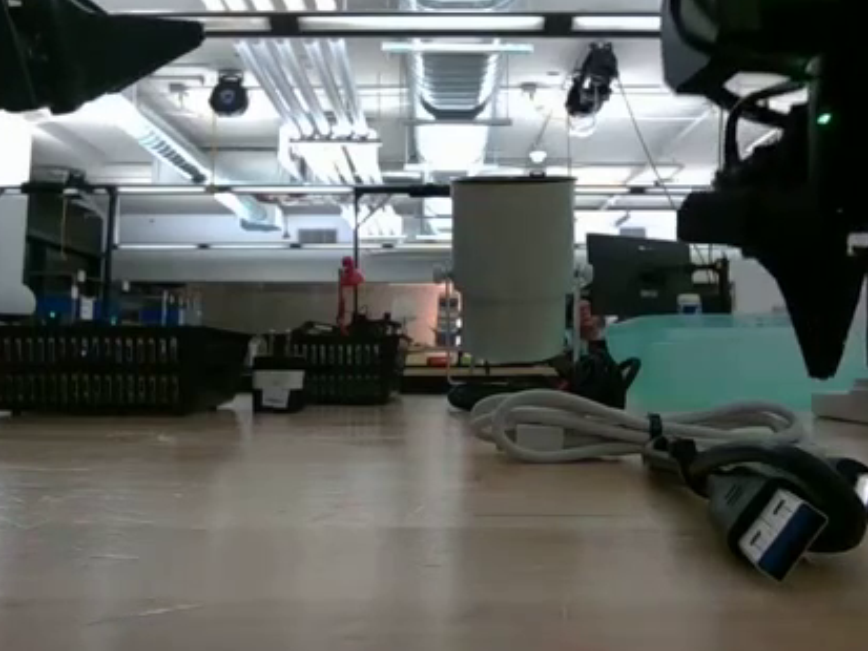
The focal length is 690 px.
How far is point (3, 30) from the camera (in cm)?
30.7
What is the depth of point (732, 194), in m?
0.311
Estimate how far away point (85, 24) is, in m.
0.362
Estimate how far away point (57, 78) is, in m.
0.393
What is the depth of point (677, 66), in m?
0.330
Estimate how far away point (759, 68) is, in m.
0.325
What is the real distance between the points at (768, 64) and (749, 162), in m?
0.071
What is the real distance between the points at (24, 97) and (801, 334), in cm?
39.8
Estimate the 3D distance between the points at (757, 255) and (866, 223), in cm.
5.7
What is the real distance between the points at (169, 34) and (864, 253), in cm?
40.5
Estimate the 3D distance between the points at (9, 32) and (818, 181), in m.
0.388
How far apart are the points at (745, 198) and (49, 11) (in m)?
0.346
